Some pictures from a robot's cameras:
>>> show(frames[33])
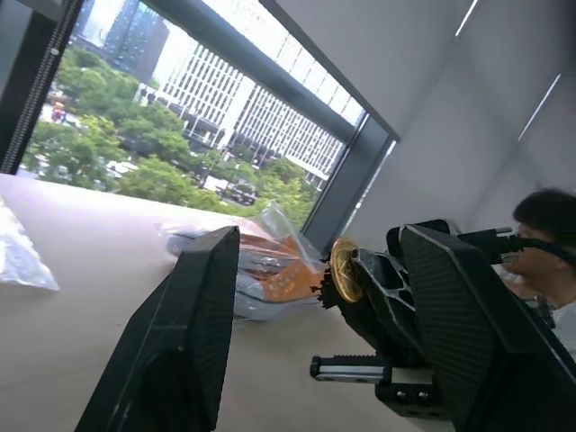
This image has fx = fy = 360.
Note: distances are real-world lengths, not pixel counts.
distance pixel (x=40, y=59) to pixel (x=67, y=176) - 35.1 cm
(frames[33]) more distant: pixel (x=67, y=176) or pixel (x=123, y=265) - pixel (x=67, y=176)
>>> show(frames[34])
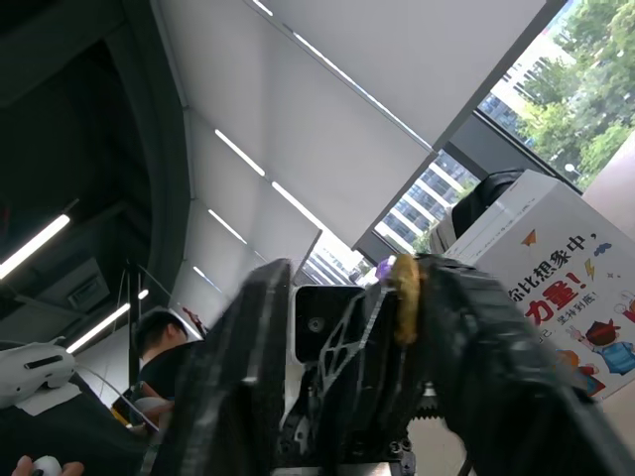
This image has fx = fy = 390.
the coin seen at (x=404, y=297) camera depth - 8.7 cm
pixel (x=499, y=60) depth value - 115.0 cm
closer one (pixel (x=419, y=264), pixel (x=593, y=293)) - pixel (x=419, y=264)
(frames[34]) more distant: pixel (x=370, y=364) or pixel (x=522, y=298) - pixel (x=522, y=298)
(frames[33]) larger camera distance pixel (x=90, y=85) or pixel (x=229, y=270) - pixel (x=90, y=85)
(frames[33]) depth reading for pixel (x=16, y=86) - 62.6 cm
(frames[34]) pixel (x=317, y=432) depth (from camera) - 10.5 cm
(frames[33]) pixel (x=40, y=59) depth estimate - 62.2 cm
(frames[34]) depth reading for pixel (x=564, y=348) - 26.7 cm
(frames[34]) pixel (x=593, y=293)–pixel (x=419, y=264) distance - 22.8 cm
